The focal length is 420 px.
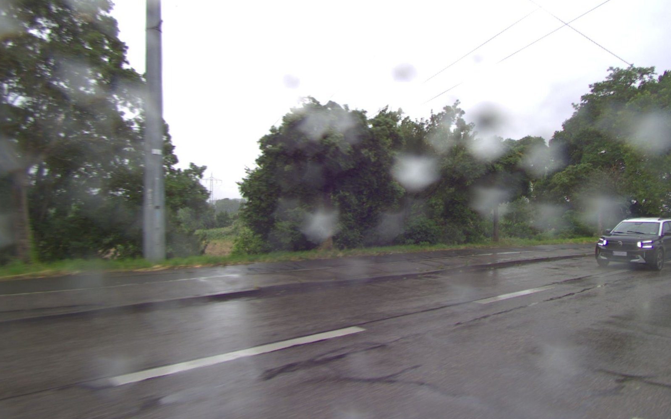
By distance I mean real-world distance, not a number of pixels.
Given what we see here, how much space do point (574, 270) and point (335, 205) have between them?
8.70 m

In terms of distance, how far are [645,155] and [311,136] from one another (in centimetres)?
3122

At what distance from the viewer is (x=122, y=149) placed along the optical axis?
13.2m

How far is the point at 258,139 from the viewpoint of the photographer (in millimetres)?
13087

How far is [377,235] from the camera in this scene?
77.8 feet

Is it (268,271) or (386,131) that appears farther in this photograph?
(386,131)

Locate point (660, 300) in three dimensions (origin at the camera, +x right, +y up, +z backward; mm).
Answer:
(6068, -1643, -7569)

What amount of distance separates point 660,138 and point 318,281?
113 ft

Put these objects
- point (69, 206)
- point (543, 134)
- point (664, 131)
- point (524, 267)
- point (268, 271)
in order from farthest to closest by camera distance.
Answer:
1. point (664, 131)
2. point (543, 134)
3. point (69, 206)
4. point (524, 267)
5. point (268, 271)

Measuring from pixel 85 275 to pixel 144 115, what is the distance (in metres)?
3.98

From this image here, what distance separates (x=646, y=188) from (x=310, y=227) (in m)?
27.3

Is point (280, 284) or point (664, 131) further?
point (664, 131)

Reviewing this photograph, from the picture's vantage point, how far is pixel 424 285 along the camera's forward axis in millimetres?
9318

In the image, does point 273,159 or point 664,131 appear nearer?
point 273,159

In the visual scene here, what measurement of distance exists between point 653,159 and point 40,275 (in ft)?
124

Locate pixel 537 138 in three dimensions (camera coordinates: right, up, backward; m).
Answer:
(9.14, 3.09, -18.66)

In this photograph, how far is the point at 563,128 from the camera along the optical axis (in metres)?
50.5

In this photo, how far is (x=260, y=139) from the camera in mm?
13116

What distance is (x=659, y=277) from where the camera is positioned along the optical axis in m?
10.8

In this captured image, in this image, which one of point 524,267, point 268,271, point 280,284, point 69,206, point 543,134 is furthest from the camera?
point 543,134

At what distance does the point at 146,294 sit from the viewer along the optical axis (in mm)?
7544

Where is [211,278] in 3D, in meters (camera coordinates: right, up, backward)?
(-2.68, -1.44, -9.10)

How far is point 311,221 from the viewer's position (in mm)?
17899
